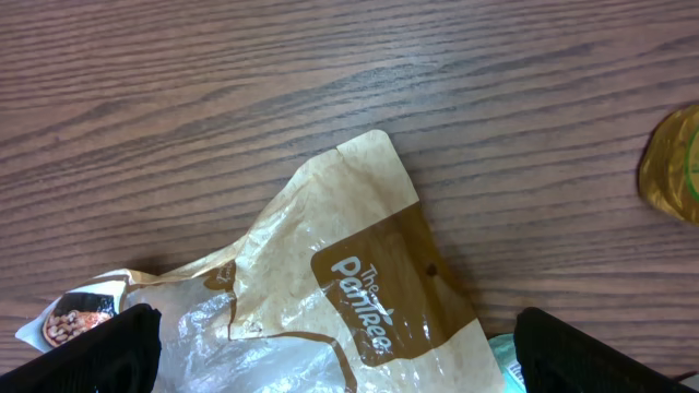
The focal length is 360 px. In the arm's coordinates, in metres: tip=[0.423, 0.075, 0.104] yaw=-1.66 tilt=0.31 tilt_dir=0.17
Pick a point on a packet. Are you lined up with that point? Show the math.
Packet: at (668, 173)
Where the gripper would land: (360, 248)
Offset right in the picture ~ 0.146 m
Offset up in the picture ~ 0.035 m
Picture right, in the arm's axes = (cos(yaw), sin(yaw)) = (cos(-1.66), sin(-1.66)) = (-0.089, -0.996)
Picture up, in the arm's axes = (-sin(yaw), cos(yaw)) = (0.996, -0.089)
Move = offset right * picture right + offset up * picture up = 0.146 * (-0.089, -0.996) + 0.035 * (0.996, -0.089) = (0.022, -0.149) m
New position = tip + move = (0.423, 0.075) + (0.022, -0.149) = (0.445, -0.074) m
Length of the move = sqrt(0.022**2 + (-0.149)**2) = 0.151 m
Lined up (within 0.02 m)? 0.151 >= 0.02, so no
